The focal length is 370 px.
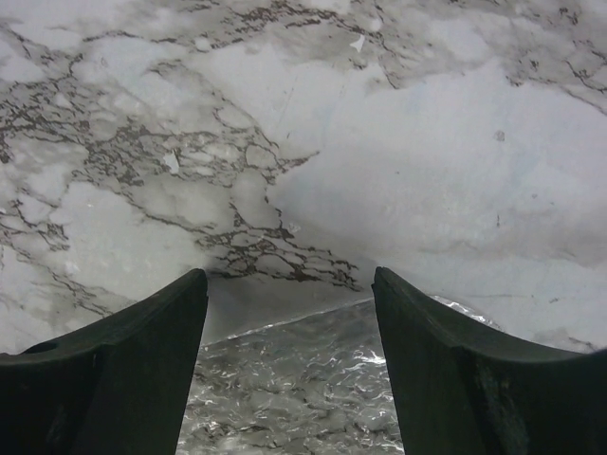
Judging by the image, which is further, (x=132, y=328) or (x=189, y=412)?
(x=189, y=412)

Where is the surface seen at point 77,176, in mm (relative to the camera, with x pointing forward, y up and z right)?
(149, 22, -93)

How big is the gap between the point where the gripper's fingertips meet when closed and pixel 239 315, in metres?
0.028

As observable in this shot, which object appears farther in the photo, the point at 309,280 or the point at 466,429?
the point at 309,280

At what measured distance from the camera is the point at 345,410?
0.159 m

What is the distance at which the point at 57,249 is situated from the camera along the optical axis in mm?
153

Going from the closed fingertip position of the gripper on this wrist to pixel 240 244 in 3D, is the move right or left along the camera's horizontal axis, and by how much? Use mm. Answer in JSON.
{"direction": "left", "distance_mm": 21}

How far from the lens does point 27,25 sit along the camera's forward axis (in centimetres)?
14.2

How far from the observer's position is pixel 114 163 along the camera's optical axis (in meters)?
0.148

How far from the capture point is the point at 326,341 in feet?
0.511

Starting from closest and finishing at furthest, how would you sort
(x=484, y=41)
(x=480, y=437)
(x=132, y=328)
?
(x=480, y=437) → (x=132, y=328) → (x=484, y=41)

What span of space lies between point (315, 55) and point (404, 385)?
120 millimetres

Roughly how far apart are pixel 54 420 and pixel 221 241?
9.6cm

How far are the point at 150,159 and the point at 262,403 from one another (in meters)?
0.112

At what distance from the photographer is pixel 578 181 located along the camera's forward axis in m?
0.147

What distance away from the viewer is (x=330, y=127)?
0.146 meters

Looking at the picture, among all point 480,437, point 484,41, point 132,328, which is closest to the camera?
point 480,437

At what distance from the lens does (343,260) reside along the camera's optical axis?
0.497ft

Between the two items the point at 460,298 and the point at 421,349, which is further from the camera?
the point at 460,298

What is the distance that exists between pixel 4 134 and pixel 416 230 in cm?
17.0

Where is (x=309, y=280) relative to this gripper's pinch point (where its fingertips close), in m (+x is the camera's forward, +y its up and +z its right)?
(0.004, -0.001, 0.007)

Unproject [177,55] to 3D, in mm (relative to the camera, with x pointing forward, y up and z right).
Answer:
(143, 68, -50)

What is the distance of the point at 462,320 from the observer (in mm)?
89

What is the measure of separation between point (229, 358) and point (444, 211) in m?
0.108

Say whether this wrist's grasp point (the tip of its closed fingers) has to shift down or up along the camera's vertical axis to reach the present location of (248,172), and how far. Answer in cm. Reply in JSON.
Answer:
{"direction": "up", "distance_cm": 4.3}

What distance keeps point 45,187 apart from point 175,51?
7.6cm

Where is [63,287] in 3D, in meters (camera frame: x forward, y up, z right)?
(0.155, -0.024, -0.102)
